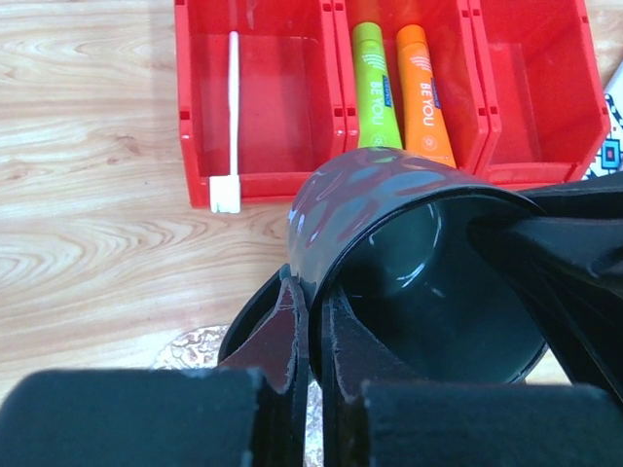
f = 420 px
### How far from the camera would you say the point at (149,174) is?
approx. 36.5cm

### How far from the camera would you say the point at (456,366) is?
approx. 16.8cm

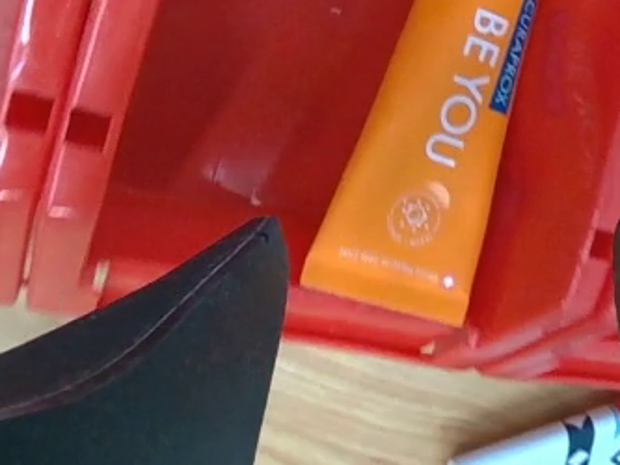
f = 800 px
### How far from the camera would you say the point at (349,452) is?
approx. 27.3cm

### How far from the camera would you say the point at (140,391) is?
approx. 8.9cm

